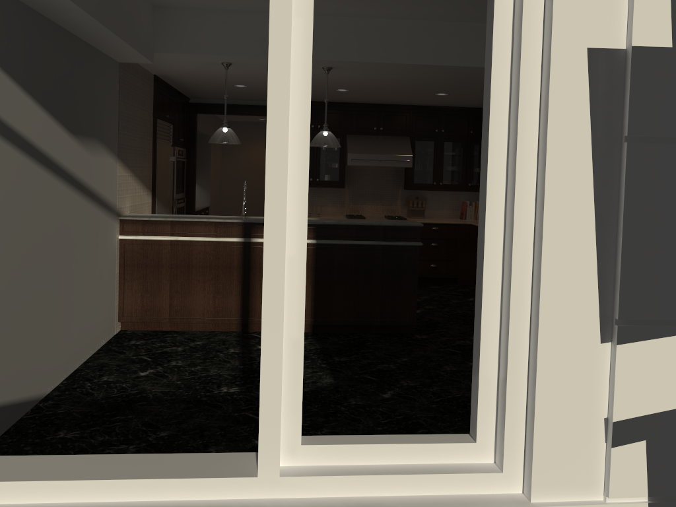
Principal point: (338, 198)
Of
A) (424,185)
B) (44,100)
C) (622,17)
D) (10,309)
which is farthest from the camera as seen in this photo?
(424,185)

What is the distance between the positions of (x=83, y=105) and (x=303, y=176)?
332 centimetres

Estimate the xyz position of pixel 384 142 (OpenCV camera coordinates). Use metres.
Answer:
(0.68, -0.81, 8.46)

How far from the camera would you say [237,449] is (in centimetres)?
322

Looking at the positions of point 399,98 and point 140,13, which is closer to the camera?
point 140,13

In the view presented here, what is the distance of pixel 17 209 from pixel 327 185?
17.7ft

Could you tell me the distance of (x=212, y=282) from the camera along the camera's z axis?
5499 millimetres

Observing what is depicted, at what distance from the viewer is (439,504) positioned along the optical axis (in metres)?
1.70

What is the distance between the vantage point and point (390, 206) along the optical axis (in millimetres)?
8916

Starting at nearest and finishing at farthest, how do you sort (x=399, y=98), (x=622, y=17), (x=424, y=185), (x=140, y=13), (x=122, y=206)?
(x=622, y=17) → (x=140, y=13) → (x=122, y=206) → (x=399, y=98) → (x=424, y=185)

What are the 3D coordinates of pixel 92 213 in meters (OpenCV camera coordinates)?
(-1.97, 0.12, 4.68)

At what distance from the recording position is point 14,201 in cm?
339

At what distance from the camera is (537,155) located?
68.4 inches

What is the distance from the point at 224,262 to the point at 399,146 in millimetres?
3782

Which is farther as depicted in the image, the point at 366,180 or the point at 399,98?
the point at 366,180

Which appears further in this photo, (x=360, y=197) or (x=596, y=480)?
(x=360, y=197)

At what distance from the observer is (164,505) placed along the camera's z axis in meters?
1.65

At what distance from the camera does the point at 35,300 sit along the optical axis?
370 cm

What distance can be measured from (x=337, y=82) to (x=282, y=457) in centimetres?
538

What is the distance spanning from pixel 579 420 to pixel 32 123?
3387mm

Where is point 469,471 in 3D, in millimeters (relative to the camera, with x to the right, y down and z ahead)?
(399, 828, 1766)

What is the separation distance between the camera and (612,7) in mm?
1682

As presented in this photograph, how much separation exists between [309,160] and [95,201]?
4.11 metres
